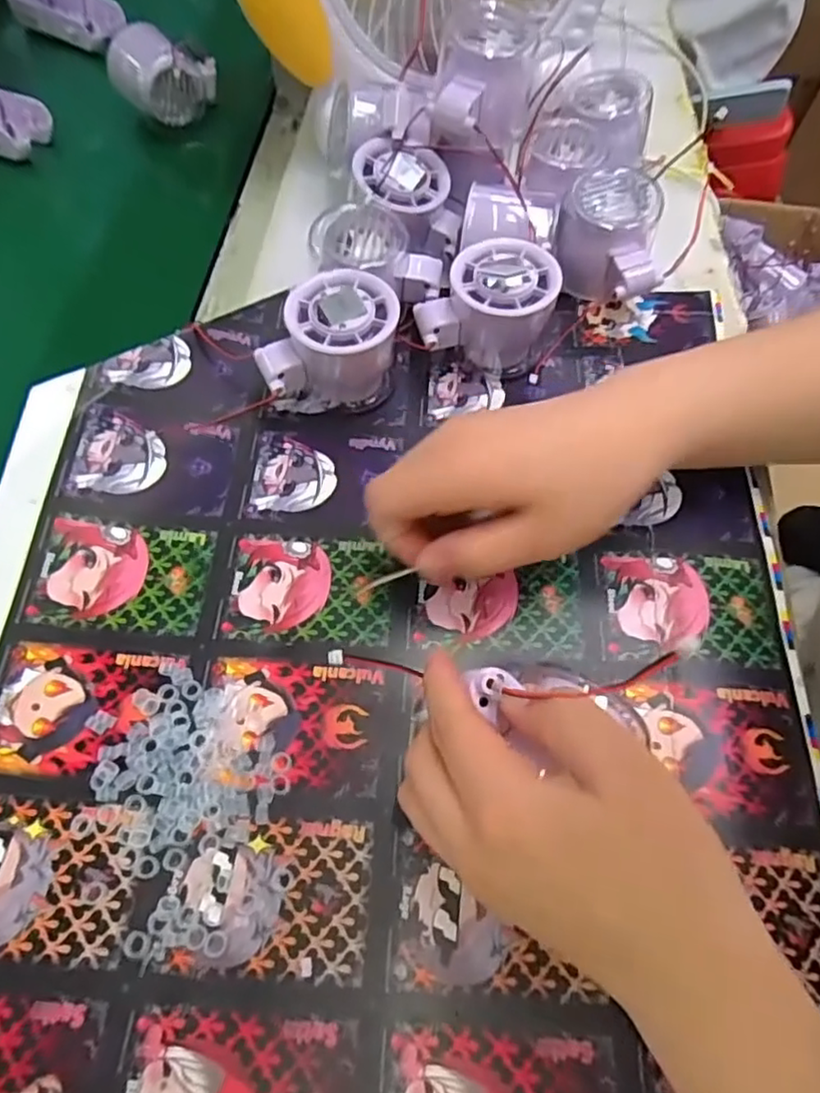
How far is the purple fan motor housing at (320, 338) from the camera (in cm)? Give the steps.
Edges: (253, 351), (394, 350)
True size ≈ 7.8 cm
Size in the image = √((394 - 253)² + (351 - 350)²) = 141 px
Focal length ≈ 650 px
Depth = focal length × true size / size in the image = 650 × 7.8 / 141 = 36.0 cm
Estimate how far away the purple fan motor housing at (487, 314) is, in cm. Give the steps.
Edges: (533, 242), (469, 362)
True size ≈ 7.8 cm
Size in the image = √((533 - 469)² + (362 - 242)²) = 136 px
Depth = focal length × true size / size in the image = 650 × 7.8 / 136 = 37.3 cm
